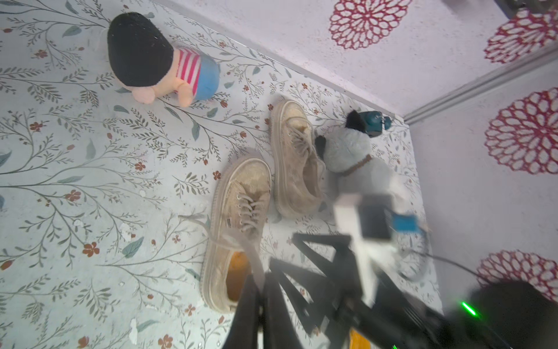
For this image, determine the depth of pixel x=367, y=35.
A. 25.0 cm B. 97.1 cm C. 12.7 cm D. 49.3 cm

D

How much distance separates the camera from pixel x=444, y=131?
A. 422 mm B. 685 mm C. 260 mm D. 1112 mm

B

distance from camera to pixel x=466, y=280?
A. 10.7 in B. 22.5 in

B

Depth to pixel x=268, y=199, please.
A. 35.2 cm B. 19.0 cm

A

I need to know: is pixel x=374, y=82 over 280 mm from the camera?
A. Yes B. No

A

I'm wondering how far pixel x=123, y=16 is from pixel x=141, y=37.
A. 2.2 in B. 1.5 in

B

